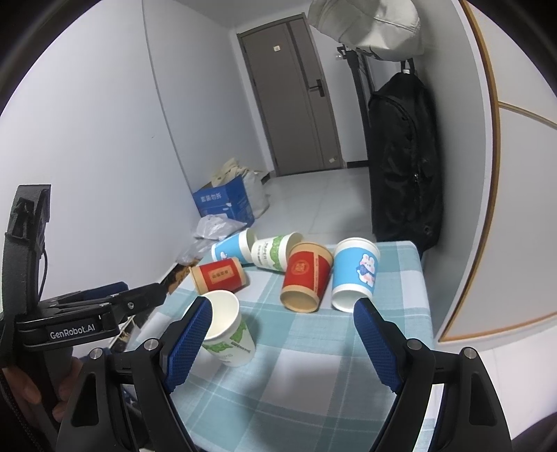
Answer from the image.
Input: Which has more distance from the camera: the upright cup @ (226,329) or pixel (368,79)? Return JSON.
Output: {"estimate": "pixel (368,79)"}
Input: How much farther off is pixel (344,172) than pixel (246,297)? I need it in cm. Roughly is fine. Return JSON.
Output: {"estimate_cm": 195}
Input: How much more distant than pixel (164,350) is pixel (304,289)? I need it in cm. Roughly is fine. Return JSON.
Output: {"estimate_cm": 20}
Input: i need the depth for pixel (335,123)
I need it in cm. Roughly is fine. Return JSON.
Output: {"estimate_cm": 218}
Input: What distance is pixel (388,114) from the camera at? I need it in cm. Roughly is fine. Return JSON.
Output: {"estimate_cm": 35}
